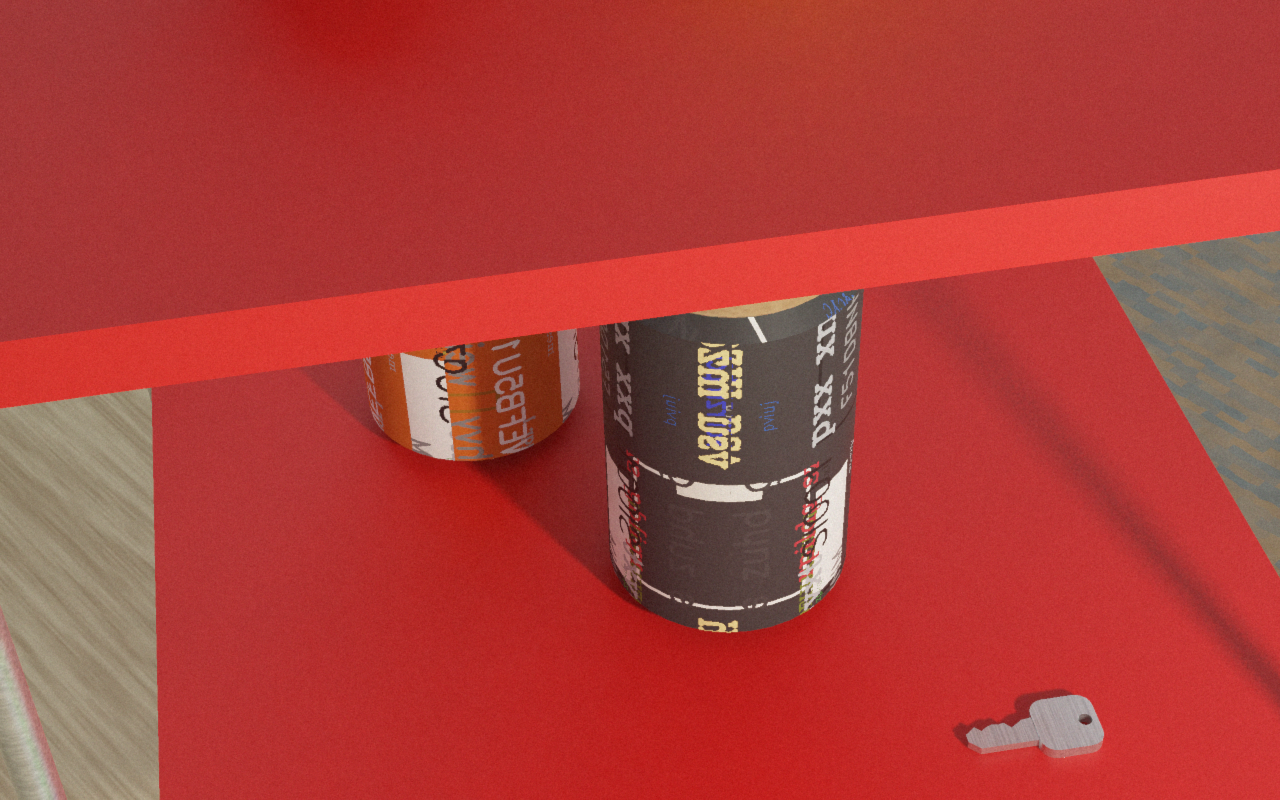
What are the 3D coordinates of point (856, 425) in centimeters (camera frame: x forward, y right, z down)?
(67.8, 7.2, 0.9)

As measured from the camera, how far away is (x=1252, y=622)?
2.000 ft

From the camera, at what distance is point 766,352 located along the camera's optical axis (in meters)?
0.531

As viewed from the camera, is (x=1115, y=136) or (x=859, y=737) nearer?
(x=1115, y=136)

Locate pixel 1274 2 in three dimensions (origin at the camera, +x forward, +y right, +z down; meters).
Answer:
(0.394, 0.123, -0.077)

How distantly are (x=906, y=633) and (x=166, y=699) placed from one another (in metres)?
0.220

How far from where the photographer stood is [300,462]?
670 mm

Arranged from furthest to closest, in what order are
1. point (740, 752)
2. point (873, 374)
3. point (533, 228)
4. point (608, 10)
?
point (873, 374)
point (740, 752)
point (608, 10)
point (533, 228)

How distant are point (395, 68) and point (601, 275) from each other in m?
0.072

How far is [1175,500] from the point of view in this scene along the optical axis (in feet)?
2.128

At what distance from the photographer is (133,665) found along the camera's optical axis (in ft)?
3.137

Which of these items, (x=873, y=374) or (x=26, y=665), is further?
(x=26, y=665)

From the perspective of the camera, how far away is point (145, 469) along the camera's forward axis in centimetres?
105.5

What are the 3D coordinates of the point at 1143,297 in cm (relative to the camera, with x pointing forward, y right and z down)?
(219.7, 54.5, -11.1)

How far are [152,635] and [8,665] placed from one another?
615 mm

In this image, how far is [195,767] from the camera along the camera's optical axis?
578 millimetres

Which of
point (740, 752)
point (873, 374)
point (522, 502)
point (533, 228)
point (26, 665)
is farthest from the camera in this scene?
point (26, 665)

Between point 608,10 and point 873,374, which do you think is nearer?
point 608,10

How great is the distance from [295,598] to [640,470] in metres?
0.125

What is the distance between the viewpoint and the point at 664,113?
1.214 feet

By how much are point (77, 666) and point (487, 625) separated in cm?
41.0

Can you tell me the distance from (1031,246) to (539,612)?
0.297 m

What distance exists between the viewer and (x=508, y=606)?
62.1 centimetres
